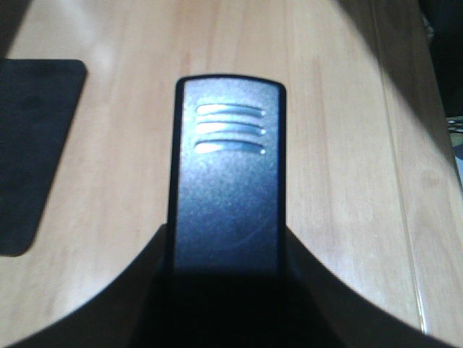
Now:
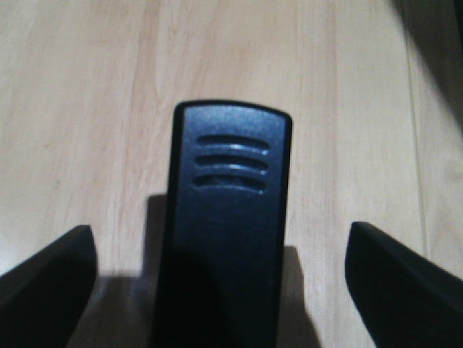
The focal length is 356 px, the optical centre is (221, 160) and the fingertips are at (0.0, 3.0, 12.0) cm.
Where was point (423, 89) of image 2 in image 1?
[399, 116]
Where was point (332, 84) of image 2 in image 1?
[322, 126]
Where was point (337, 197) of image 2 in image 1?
[333, 213]
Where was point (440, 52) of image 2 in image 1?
[412, 80]
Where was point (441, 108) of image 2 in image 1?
[416, 127]
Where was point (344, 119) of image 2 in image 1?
[334, 152]
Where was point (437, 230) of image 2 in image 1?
[417, 227]
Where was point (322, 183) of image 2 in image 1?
[320, 205]
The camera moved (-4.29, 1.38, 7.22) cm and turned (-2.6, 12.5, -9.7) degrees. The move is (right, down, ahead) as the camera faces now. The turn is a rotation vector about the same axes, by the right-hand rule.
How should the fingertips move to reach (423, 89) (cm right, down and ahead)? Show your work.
Same point in image 1: (399, 116)
Lens distortion: small
With the camera's turn undone = (399, 116) rotated by (2.6, -12.5, 9.7) degrees = (317, 126)
Parallax in x = 317 - 423 = -106 px
Pixels from centre = 317 - 221 = 96 px
Depth = (focal length · move right - pixels from centre · move ahead) / parallax = (356 · (-4.29) - 96 · 7.22) / (-106) = (-1527.24 - 693.12) / (-106) = -2220.36 / (-106) = 20.9 cm
Right of the camera = (x - centre x) · depth / focal length = (423 - 221) · 20.9 / 356 = 11.9 cm
Down from the camera = (y - centre y) · depth / focal length = (89 - 160) · 20.9 / 356 = -4.2 cm
Offset = (right, down, depth) - fingertips = (11.9, -4.2, 20.9) - (0.0, 3.0, 12.0) = (11.9, -7.2, 8.9) cm
Between the fingers? no
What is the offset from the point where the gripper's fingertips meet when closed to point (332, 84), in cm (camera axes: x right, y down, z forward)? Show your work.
Same point in image 1: (322, 126)
Lens distortion: small
With the camera's turn undone = (322, 126) rotated by (2.6, -12.5, 9.7) degrees = (248, 122)
Parallax in x = 248 - 332 = -84 px
Pixels from centre = 248 - 221 = 27 px
Depth = (focal length · move right - pixels from centre · move ahead) / parallax = (356 · (-4.29) - 27 · 7.22) / (-84) = (-1527.24 - 194.94) / (-84) = -1722.18 / (-84) = 20.5 cm
Right of the camera = (x - centre x) · depth / focal length = (332 - 221) · 20.5 / 356 = 6.4 cm
Down from the camera = (y - centre y) · depth / focal length = (84 - 160) · 20.5 / 356 = -4.4 cm
Offset = (right, down, depth) - fingertips = (6.4, -4.4, 20.5) - (0.0, 3.0, 12.0) = (6.4, -7.4, 8.5) cm
Between the fingers? no
